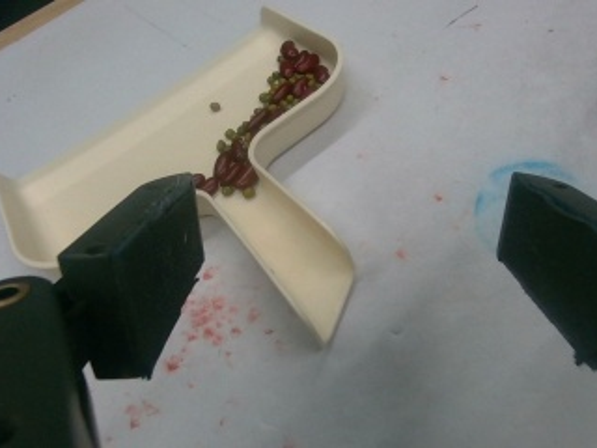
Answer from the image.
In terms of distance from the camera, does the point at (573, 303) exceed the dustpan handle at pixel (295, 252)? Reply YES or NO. NO
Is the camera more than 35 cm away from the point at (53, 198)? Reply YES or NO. NO
